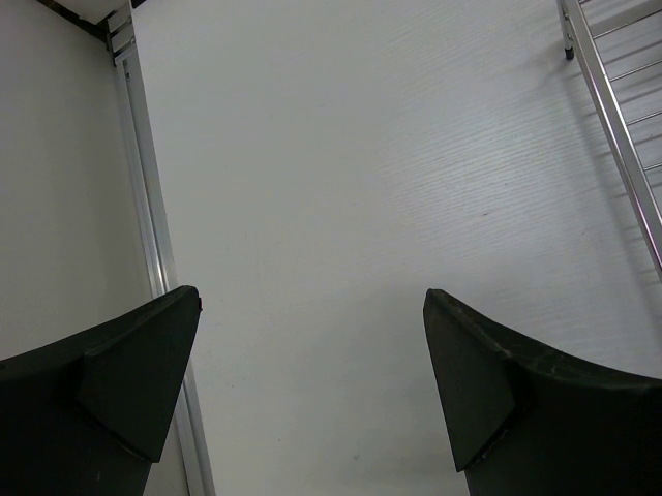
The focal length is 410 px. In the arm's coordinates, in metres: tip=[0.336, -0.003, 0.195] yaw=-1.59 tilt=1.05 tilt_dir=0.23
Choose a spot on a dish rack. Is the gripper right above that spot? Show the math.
Dish rack: pixel (582, 38)
Spot straight below the gripper: (412, 298)
Gap right in the picture: about 0.109 m
Gap up in the picture: about 0.125 m
Picture right, in the arm's axes = (cos(yaw), sin(yaw)) = (cos(-1.59), sin(-1.59)) = (-0.019, -1.000)
Picture up, in the arm's axes = (-sin(yaw), cos(yaw)) = (1.000, -0.019)
Move = gap right * picture right + gap up * picture up = 0.109 * (-0.019, -1.000) + 0.125 * (1.000, -0.019) = (0.123, -0.111) m
Goal = tip + move = (0.336, -0.003) + (0.123, -0.111) = (0.459, -0.114) m
Length of the move = sqrt(0.123^2 + (-0.111)^2) = 0.166 m
Lined up (within 0.02 m)? 0.166 >= 0.02, so no
